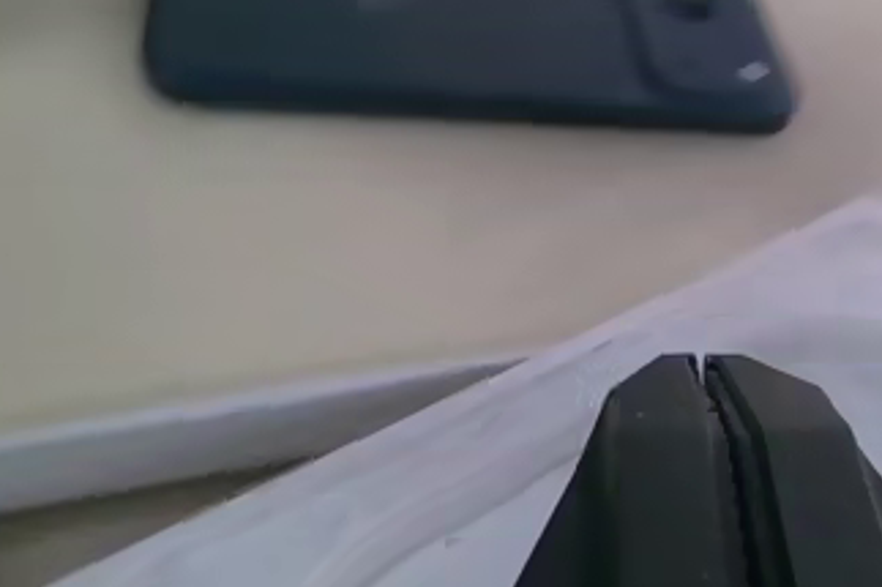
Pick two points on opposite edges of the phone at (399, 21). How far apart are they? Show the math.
Actual size ≈ 16.3 cm
Edges: (150, 1), (776, 52)
Apparent size = √((776 - 150)² + (52 - 1)²) = 628 px
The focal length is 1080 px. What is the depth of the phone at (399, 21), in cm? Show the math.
Distance = focal length · actual size / apparent size = 1080 · 16.3 / 628 = 28.0 cm
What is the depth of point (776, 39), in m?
0.318
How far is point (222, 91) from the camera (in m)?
0.247
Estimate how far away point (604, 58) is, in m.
0.284
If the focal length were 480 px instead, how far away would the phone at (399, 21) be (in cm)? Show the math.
Distance = focal length · actual size / apparent size = 480 · 16.3 / 628 = 12.5 cm
